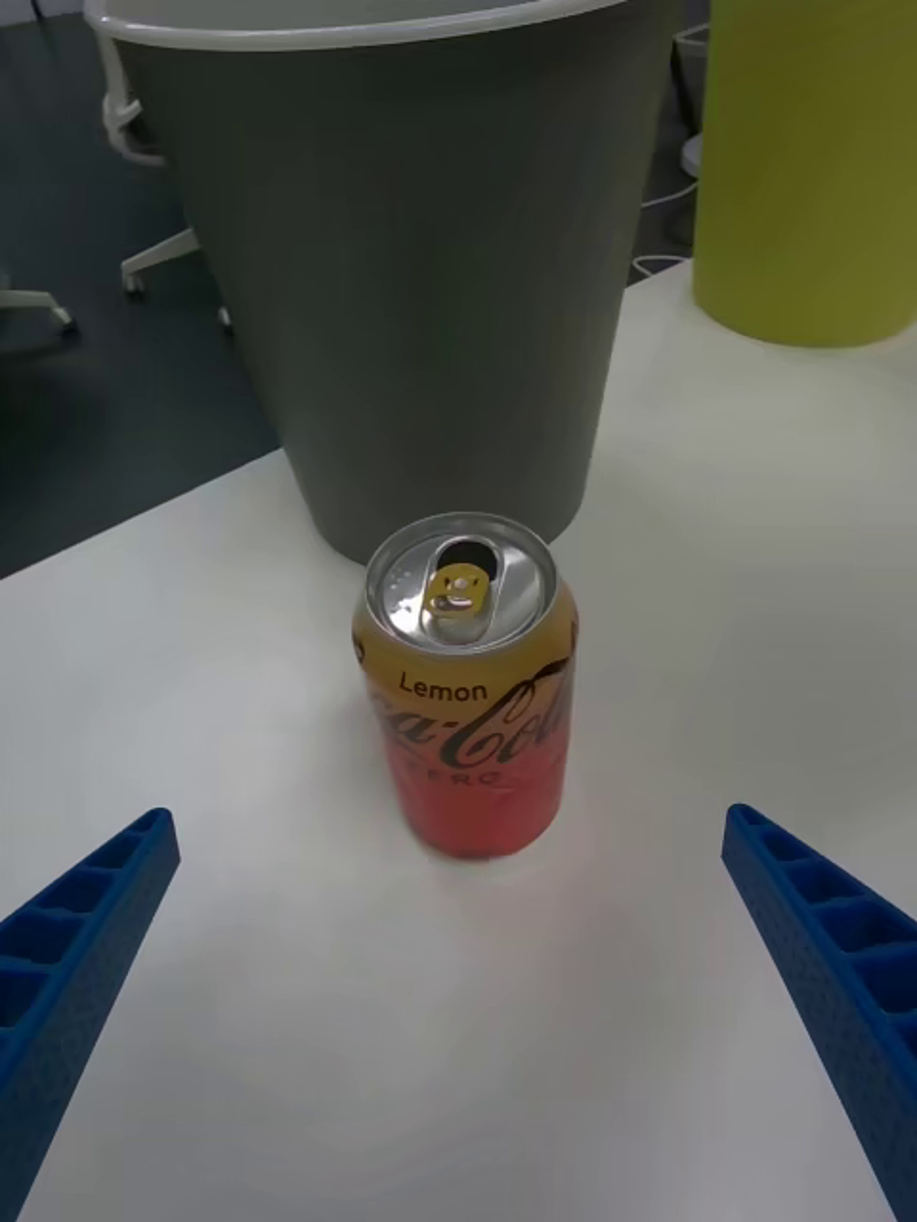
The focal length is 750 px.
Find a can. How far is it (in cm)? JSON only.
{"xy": [467, 655], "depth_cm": 19.1}
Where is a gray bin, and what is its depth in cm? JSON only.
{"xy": [430, 273], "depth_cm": 24.7}
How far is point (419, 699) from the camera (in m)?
0.199
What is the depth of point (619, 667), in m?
0.330
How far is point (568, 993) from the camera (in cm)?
24.4
